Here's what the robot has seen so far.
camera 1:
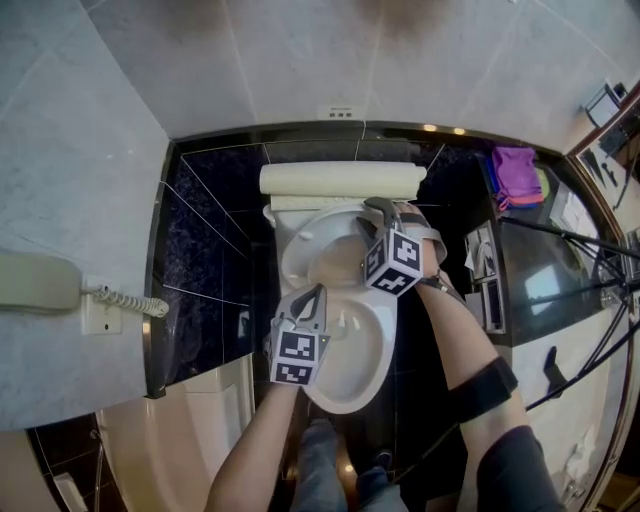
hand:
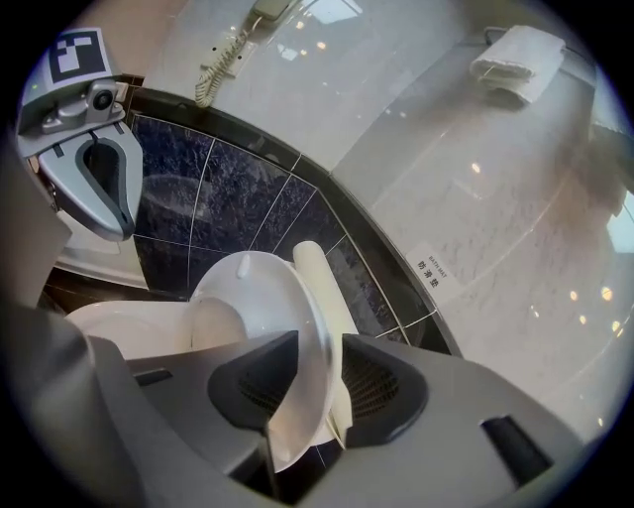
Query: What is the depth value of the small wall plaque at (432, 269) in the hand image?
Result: The distance from the camera to the small wall plaque at (432, 269) in the hand image is 0.206 metres.
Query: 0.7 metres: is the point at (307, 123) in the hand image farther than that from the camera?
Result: No
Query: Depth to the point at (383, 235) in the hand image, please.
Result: The z-distance from the camera to the point at (383, 235) in the hand image is 0.278 metres.
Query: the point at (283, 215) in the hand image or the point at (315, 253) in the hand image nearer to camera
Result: The nearer to the camera, of the point at (283, 215) in the hand image and the point at (315, 253) in the hand image, is the point at (315, 253) in the hand image.
